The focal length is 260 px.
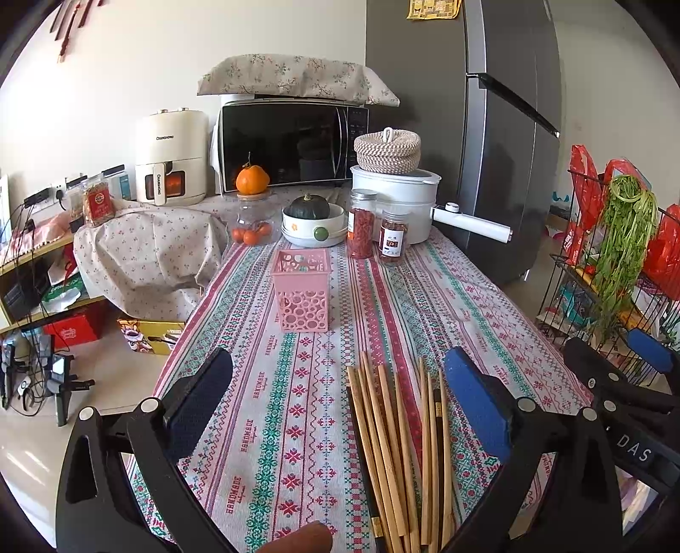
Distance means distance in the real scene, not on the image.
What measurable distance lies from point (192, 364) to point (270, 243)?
41.0 centimetres

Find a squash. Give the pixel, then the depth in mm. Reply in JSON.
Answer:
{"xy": [309, 207], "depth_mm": 620}

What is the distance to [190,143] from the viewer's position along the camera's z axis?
60.9 centimetres

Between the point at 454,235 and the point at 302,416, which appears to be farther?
the point at 454,235

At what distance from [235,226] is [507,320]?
65.2 cm

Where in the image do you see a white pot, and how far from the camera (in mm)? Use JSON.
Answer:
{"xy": [395, 205], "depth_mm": 591}

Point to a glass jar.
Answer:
(252,217)

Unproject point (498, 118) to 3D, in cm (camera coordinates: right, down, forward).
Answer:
(48.6, -48.8, 58.4)

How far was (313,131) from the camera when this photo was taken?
2.280ft

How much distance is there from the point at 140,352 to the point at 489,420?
3.208 feet

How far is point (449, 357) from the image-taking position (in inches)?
4.19

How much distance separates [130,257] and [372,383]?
2.388ft

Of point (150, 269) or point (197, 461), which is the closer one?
point (197, 461)

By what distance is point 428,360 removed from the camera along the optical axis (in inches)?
13.13

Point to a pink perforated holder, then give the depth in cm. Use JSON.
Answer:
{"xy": [301, 288], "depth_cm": 34.7}

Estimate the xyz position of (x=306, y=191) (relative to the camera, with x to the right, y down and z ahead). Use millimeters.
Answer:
(-105, -274, 795)

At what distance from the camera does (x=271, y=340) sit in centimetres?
36.7

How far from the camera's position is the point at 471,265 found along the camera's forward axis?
59.2 centimetres

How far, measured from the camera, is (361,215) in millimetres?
559

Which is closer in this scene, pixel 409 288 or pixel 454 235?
pixel 409 288

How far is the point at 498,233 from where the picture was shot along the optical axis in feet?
1.79
